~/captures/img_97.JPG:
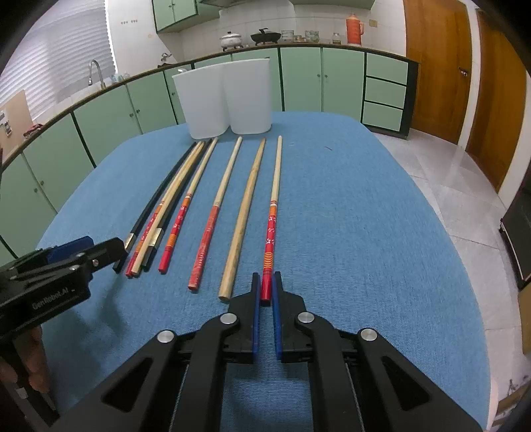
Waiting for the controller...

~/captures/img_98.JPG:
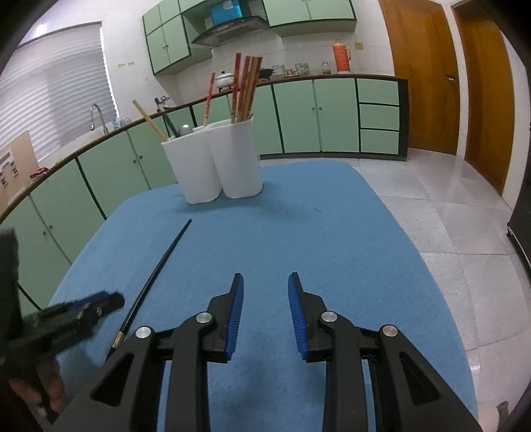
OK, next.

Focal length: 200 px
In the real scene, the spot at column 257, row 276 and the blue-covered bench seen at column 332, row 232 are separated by 10.0cm, point to point.
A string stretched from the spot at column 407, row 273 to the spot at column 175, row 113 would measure 221.9cm.
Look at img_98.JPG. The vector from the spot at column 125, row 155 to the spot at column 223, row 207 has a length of 148.6cm.
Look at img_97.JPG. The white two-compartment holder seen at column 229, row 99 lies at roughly 26.6cm from the camera.
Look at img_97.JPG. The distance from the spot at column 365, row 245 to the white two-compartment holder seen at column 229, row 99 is 27.5cm.
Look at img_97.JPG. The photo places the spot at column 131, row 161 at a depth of 30.8cm.
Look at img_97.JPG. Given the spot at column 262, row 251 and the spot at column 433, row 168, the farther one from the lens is the spot at column 433, row 168.
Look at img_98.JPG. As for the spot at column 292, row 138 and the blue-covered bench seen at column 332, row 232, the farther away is the spot at column 292, row 138.
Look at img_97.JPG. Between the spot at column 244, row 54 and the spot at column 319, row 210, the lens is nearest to the spot at column 319, row 210.
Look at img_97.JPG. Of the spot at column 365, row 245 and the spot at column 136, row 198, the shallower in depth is the spot at column 365, row 245.
